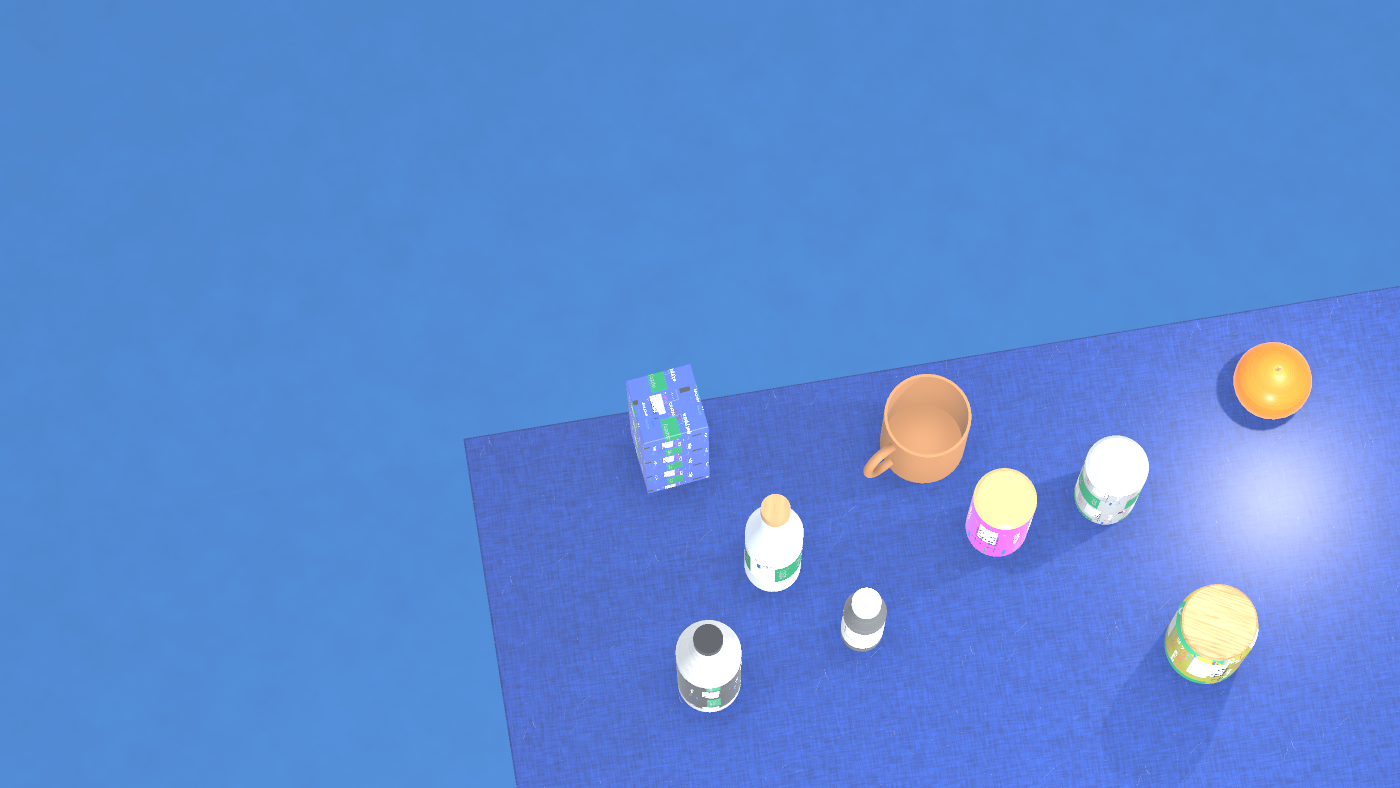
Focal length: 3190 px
the surface at (1251,632) depth (from camera): 10.7 feet.
farther-by the surface at (1308,294) vs the box at (668,428): 3.9 feet.
viewer distance to the surface at (466,175): 14.8 feet.
